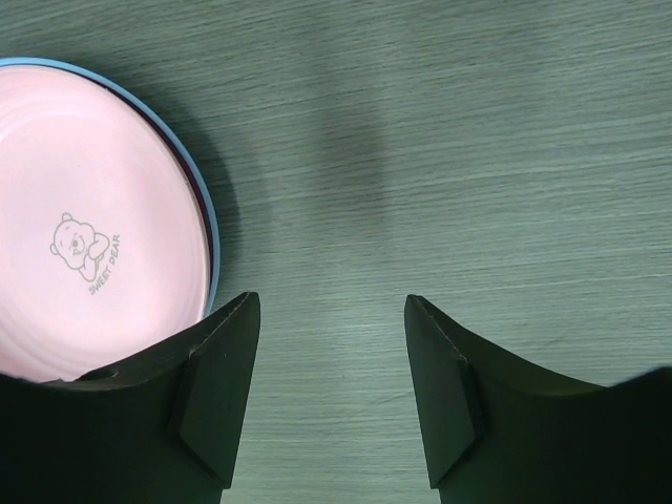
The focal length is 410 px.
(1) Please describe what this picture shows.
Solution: A round pink dish with a bear drawing and a blue-rimmed edge behind it lies on a wood-grain surface, with two dark gripper fingers at the bottom of the view.
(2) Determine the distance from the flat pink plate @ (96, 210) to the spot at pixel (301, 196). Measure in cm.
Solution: Estimated: 12.3 centimeters.
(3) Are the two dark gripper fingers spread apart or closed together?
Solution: Spread apart
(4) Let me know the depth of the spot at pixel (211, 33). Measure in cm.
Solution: The spot at pixel (211, 33) sits about 21.5 centimeters away.
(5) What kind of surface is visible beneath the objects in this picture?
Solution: The surface is a greyish-green one with a wood-grain pattern.
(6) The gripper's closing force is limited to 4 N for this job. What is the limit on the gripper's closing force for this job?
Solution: 4 N
